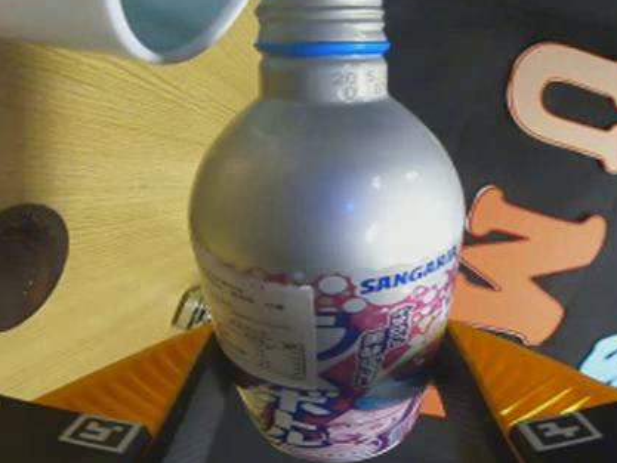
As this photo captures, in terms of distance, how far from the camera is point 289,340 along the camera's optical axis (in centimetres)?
11.1

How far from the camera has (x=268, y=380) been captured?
0.126 m

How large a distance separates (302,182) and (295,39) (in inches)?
1.34

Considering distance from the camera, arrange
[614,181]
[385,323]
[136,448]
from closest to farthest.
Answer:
[136,448] → [385,323] → [614,181]

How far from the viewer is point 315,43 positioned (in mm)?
89

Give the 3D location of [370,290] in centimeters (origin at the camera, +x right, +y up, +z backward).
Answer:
(1.3, -1.5, -10.0)

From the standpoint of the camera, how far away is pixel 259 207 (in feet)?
0.317

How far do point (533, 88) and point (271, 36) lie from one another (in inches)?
31.45

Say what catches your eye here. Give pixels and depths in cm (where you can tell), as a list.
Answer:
- round brown coaster (6,268)
- silver aluminium juice bottle (327,227): 9.4 cm

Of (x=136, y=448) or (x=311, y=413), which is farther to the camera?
(x=311, y=413)

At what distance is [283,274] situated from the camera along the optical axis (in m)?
0.099

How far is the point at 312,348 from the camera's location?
11.1cm

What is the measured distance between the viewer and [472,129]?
0.770 metres

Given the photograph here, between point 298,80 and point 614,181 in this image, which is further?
point 614,181

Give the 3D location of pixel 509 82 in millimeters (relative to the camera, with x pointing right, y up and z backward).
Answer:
(357, 289, -745)

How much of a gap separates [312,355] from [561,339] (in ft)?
2.964

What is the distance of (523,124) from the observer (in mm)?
757

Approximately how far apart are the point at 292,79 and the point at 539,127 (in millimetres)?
794
